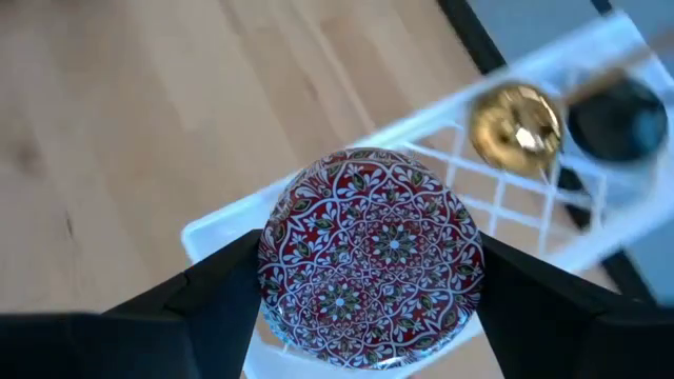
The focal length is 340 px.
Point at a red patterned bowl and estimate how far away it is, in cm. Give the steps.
Location: (371, 272)
Opposite edges: (259, 254), (482, 263)
Size in pixels = √((482 - 259)² + (263 - 254)²) = 223 px
Actual size ≈ 5.9 cm
Depth = focal length × actual size / size in pixels = 340 × 5.9 / 223 = 9.0 cm
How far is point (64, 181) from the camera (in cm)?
35.0
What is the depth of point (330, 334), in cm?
9.1
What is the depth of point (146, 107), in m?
0.369
